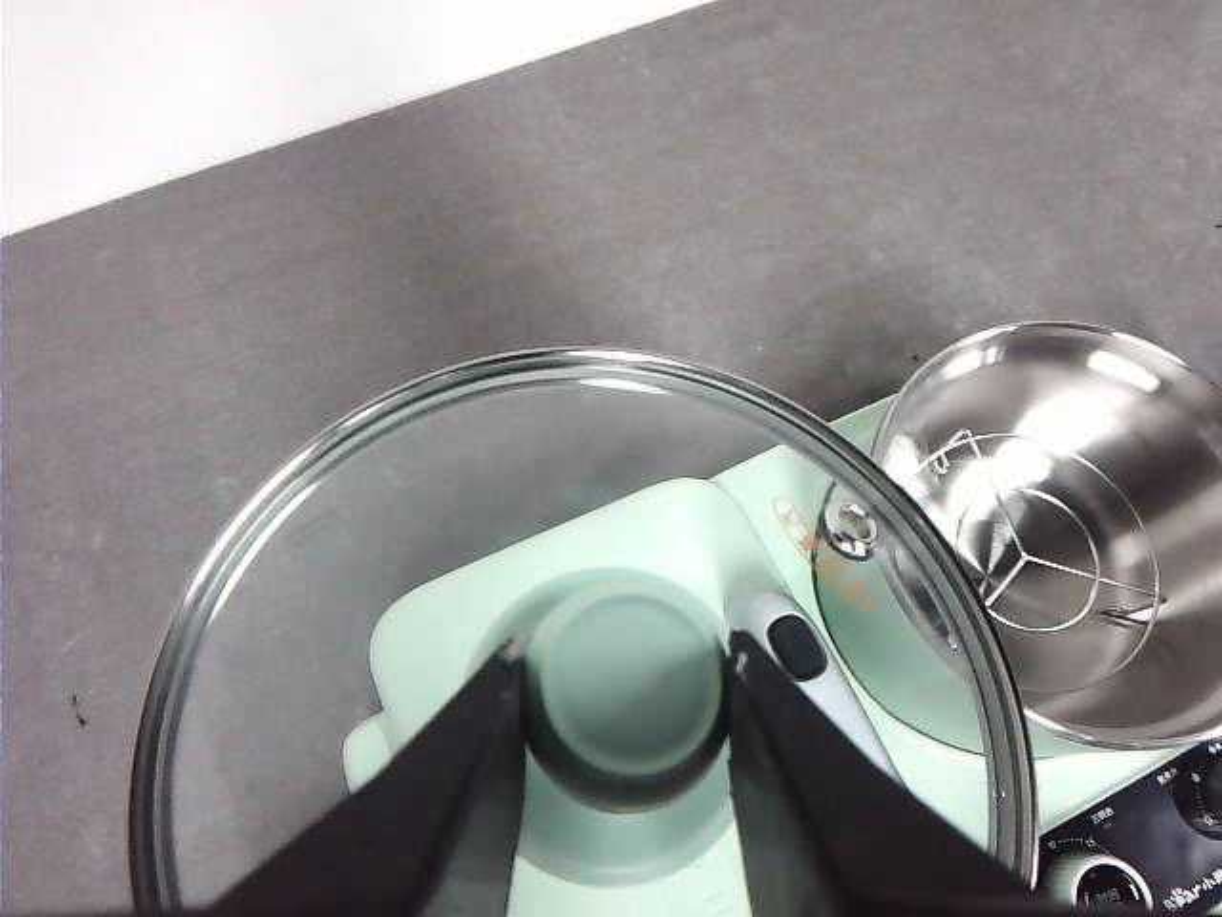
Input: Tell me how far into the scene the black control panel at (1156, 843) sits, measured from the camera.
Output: 34.2 centimetres.
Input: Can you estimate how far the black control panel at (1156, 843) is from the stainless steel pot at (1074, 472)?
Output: 15.1 centimetres
